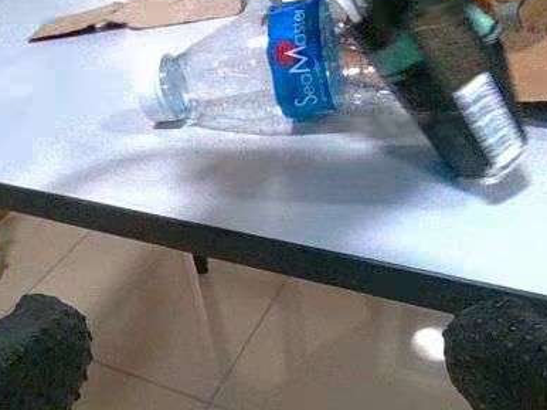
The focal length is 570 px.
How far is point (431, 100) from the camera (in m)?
0.18
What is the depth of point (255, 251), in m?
0.22
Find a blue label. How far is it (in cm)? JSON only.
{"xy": [278, 68], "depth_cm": 24.0}
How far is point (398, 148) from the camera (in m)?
0.23
